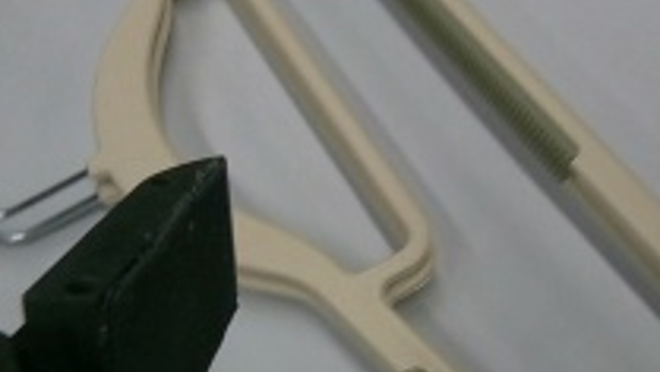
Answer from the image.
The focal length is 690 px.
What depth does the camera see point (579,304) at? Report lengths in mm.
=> Its depth is about 186 mm.
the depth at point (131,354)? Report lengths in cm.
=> The depth is 7.2 cm.
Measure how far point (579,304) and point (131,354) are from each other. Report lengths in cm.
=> That's roughly 14.5 cm.
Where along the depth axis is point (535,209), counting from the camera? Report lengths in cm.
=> Roughly 20.2 cm from the viewpoint.
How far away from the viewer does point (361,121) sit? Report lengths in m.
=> I'd estimate 0.228 m.
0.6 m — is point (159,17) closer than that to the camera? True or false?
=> true
